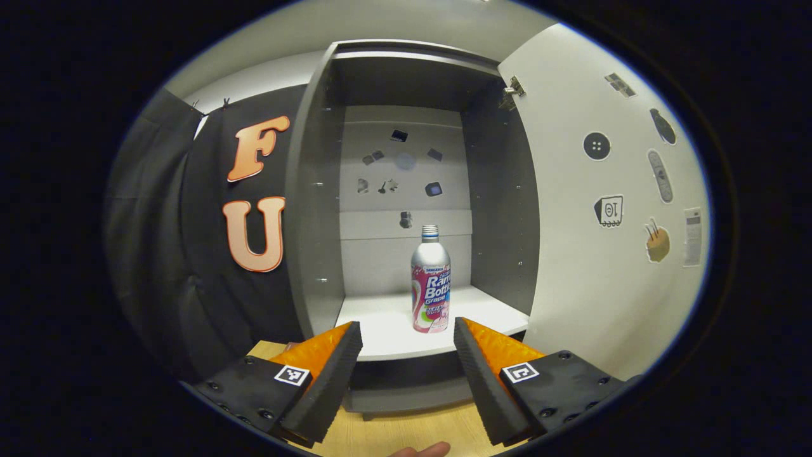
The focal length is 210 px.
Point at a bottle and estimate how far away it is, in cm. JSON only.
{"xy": [431, 280], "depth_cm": 31.3}
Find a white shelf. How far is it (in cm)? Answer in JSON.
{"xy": [380, 329], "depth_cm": 34.6}
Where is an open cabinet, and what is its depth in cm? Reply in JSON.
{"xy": [406, 82], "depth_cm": 39.4}
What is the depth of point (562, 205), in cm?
24.8
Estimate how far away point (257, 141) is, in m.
0.637
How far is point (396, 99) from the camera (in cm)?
50.5
